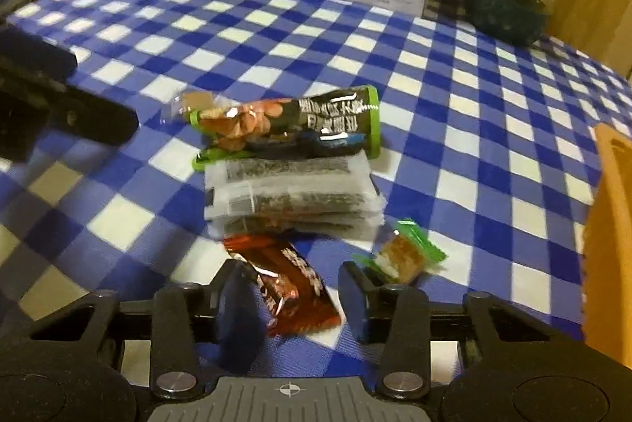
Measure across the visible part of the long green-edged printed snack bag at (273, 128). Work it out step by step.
True span ≈ 10.3 cm
Opposite edges: (205, 133), (379, 121)
Span in the image = √((379 − 205)² + (133 − 121)²) = 174 px
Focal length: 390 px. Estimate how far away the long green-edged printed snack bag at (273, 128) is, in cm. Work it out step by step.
Depth = focal length × true span / span in the image = 390 × 10.3 / 174 = 23.1 cm
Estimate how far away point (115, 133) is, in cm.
14.0
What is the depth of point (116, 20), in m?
0.353
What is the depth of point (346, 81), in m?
0.304
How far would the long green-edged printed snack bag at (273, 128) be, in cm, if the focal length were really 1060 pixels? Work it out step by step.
Depth = focal length × true span / span in the image = 1060 × 10.3 / 174 = 62.7 cm
